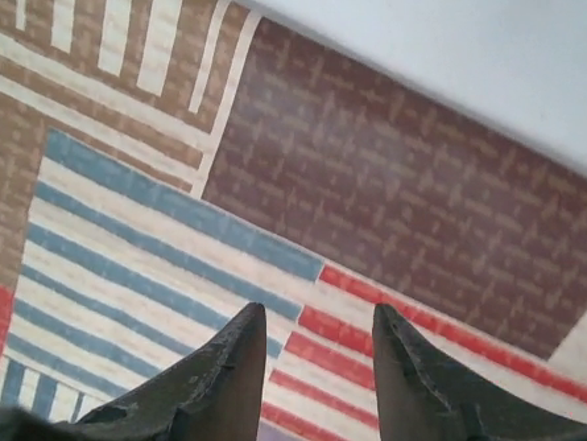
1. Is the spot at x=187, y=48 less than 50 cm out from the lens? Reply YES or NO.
YES
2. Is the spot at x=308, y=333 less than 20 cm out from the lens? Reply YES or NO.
NO
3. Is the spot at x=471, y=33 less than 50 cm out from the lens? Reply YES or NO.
YES
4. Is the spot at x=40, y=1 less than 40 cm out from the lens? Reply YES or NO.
YES
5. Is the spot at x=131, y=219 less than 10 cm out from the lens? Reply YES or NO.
NO
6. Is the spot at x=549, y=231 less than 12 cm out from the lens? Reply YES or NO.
NO
